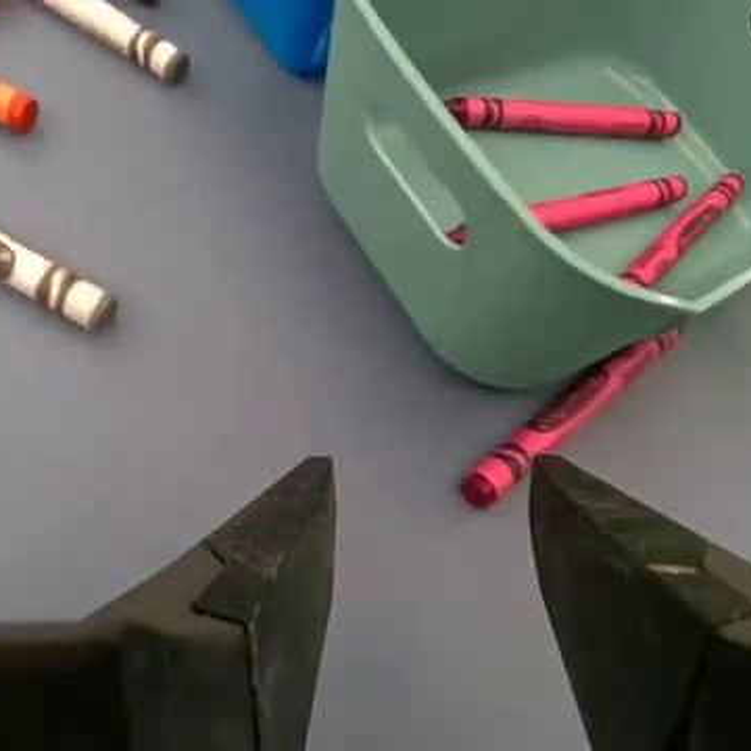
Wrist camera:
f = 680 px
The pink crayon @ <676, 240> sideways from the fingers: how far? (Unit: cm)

Right by 7.6 cm

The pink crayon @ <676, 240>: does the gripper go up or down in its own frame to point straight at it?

Up

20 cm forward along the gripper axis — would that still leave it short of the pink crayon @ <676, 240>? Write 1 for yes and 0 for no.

0

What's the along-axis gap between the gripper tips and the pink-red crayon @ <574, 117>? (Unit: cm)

12.3 cm

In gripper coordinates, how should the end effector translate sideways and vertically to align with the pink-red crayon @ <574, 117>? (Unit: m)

Right by 0.050 m, up by 0.056 m

